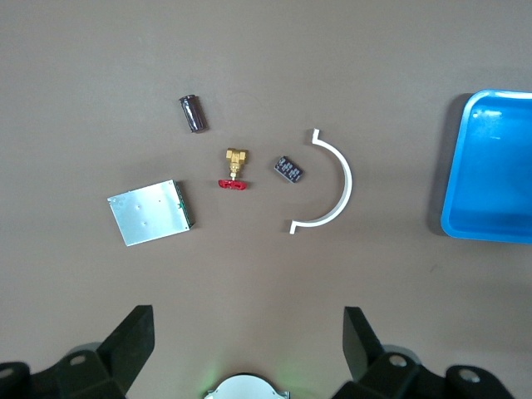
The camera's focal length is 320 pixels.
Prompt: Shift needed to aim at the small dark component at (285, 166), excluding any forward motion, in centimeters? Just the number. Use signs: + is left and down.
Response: [-4.0, -9.1]

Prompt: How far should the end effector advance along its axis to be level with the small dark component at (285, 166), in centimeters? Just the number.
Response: 42.6

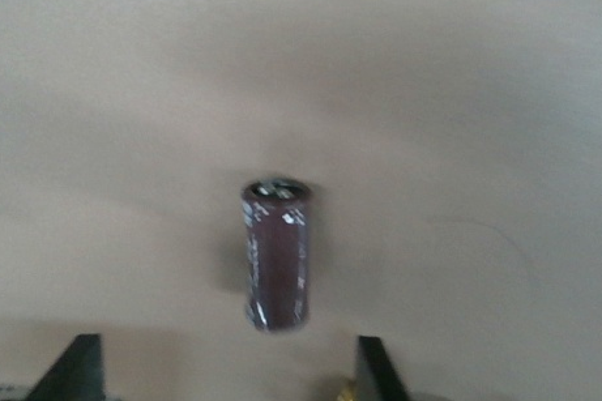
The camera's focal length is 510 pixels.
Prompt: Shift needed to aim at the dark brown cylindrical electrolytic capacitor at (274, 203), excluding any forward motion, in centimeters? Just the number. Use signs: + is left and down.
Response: [-1.6, -4.9]

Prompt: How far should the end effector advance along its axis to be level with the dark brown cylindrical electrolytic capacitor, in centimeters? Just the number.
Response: 4.7

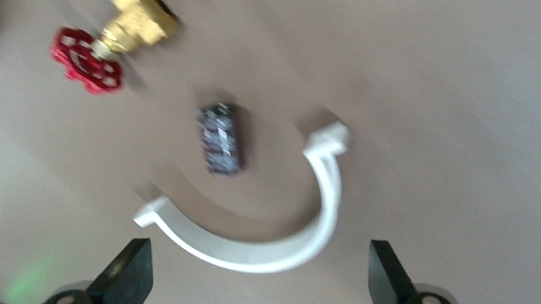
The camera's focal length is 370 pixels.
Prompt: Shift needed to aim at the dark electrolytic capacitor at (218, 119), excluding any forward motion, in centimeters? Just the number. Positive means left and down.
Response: [+3.4, -5.6]

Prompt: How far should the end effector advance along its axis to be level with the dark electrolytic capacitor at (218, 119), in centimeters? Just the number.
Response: 9.2

